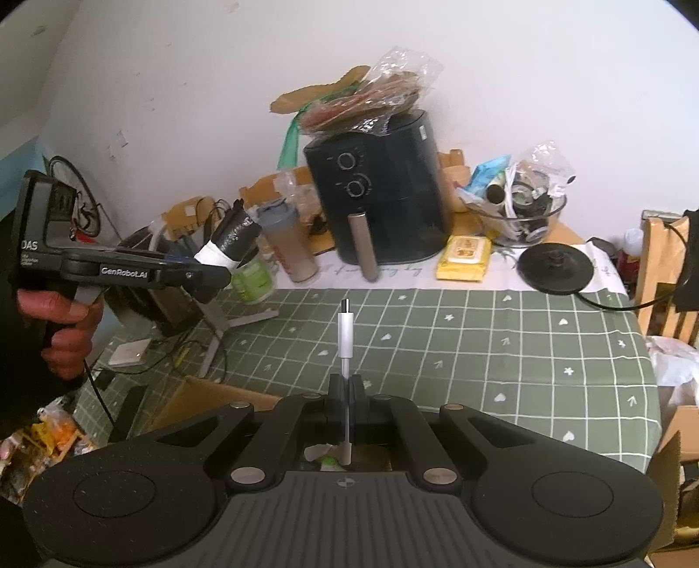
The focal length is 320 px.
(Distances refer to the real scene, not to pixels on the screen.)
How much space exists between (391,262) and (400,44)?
0.587 m

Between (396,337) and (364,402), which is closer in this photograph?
(364,402)

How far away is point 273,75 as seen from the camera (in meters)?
0.846

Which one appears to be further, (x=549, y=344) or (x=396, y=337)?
(x=396, y=337)

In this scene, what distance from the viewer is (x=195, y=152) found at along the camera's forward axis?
1185 mm

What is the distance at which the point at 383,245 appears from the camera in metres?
0.654

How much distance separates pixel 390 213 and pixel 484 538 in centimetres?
60.1

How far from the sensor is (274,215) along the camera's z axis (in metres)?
0.634

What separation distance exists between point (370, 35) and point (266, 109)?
0.446 m

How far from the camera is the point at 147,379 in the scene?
65.4 cm

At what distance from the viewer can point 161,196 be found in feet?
4.756

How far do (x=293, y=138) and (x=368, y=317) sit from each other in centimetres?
34.4

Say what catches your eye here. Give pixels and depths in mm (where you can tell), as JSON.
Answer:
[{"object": "open cardboard box", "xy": [201, 401], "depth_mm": 357}, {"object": "tablecloth", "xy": [481, 341], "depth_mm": 464}, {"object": "white USB cable", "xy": [344, 336]}]

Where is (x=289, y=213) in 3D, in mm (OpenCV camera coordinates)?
(-111, -181, 636)

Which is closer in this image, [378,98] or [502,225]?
[378,98]

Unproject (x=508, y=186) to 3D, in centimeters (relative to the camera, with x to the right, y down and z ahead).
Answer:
(28.6, -20.6, 49.8)

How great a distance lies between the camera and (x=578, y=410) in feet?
1.053

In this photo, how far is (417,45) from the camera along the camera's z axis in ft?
2.055
